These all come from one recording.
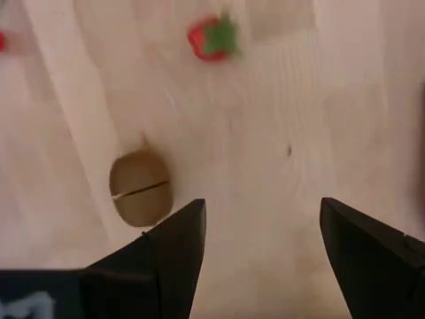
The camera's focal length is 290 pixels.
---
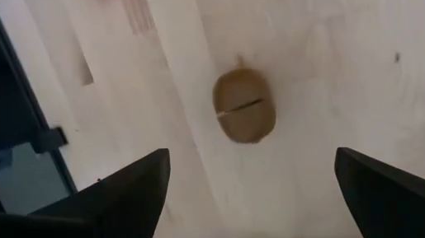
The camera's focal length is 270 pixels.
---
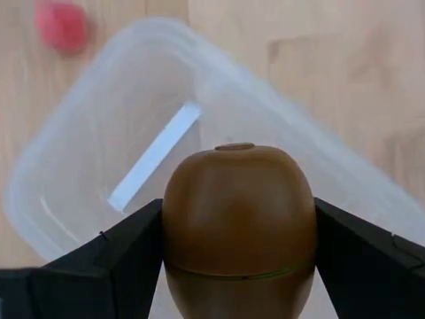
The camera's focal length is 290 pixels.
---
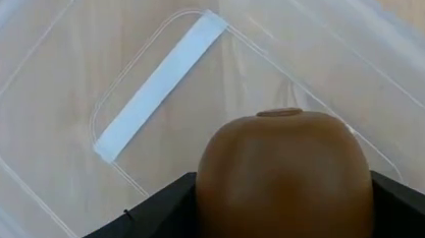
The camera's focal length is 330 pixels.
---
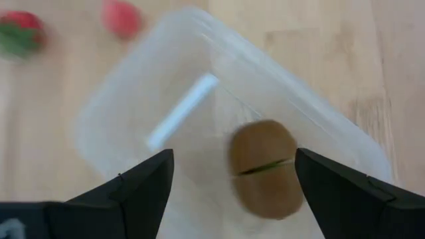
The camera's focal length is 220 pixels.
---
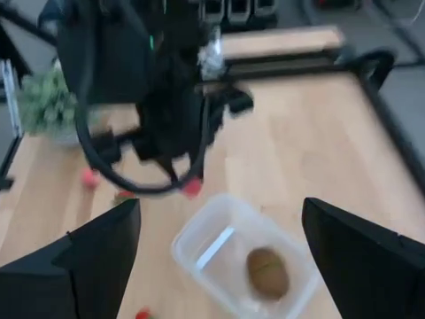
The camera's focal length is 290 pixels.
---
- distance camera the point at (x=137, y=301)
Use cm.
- approx. 39 cm
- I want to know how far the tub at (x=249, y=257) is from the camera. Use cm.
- approx. 39 cm
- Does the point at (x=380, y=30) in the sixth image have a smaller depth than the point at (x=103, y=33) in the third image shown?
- no
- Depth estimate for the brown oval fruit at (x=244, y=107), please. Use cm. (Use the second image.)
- approx. 22 cm
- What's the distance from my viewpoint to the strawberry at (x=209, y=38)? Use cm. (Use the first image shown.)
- approx. 21 cm
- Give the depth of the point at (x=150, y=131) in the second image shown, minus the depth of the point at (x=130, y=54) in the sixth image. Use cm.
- 13 cm
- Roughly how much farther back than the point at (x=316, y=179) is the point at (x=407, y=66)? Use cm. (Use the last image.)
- approx. 150 cm
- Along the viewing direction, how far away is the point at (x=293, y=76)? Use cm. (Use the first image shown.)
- approx. 22 cm
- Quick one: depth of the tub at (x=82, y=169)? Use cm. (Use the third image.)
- approx. 18 cm
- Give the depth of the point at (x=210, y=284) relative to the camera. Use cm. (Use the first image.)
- approx. 30 cm
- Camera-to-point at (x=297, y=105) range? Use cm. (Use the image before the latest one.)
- approx. 18 cm
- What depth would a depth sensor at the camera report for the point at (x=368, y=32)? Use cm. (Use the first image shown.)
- approx. 20 cm
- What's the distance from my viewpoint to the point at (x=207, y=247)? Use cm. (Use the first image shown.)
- approx. 29 cm
